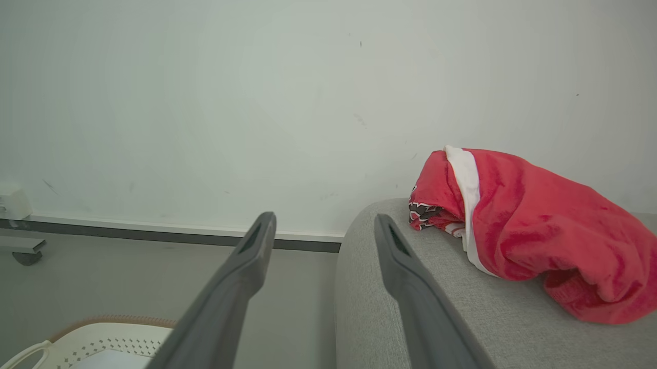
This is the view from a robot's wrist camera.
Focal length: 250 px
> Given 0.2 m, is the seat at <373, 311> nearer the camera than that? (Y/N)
N
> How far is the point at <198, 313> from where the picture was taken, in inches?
2.5 in
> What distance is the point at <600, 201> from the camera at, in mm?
276 mm
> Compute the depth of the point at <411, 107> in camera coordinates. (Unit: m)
0.613 m
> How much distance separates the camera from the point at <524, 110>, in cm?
61.1 cm
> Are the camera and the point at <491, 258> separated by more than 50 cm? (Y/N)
N
